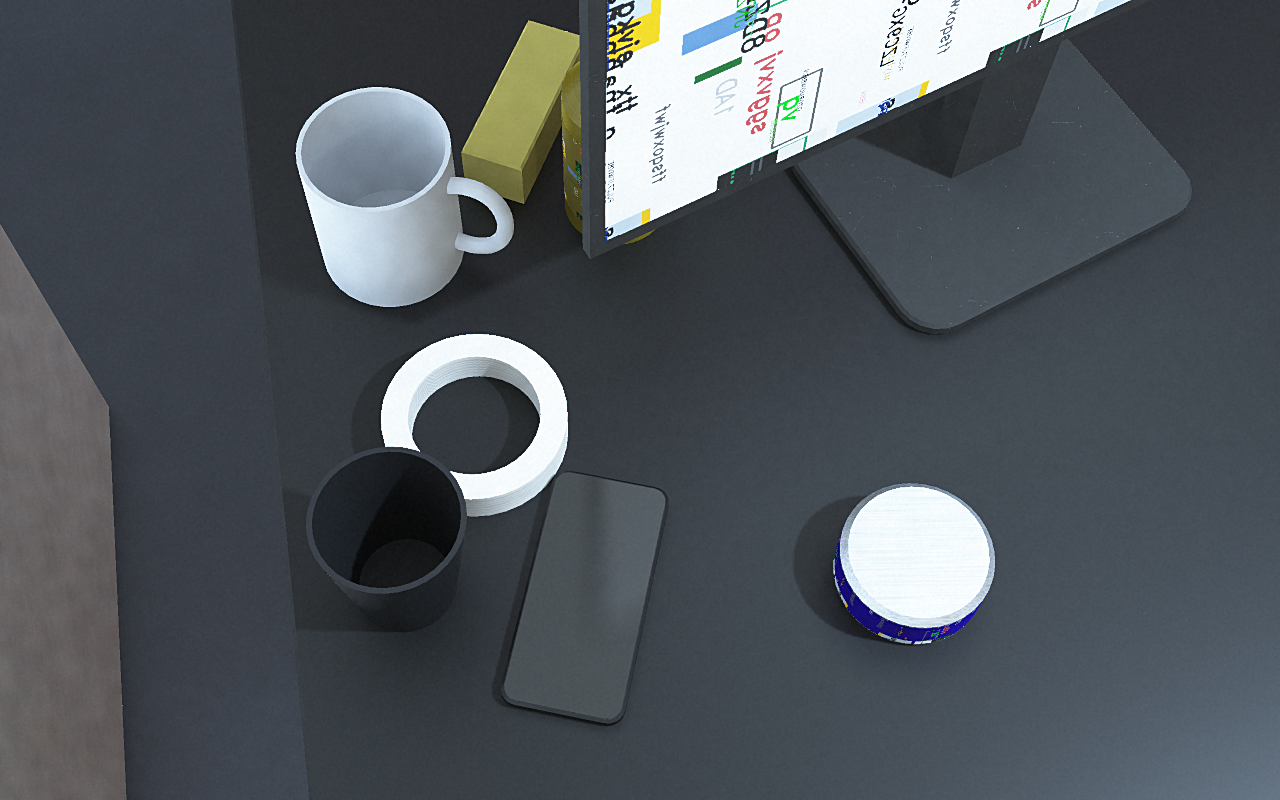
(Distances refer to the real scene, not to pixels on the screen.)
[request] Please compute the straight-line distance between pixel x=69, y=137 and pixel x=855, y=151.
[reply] I'd say 1.197 meters.
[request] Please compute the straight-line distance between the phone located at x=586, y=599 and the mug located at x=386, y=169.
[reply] I'd say 0.304 meters.
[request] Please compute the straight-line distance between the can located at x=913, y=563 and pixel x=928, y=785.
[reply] I'd say 0.117 meters.
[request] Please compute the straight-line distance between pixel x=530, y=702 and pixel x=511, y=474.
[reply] I'd say 0.128 meters.
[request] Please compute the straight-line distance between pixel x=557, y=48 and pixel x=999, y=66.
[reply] I'd say 0.285 meters.
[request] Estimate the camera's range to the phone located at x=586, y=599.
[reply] I'd say 0.868 meters.
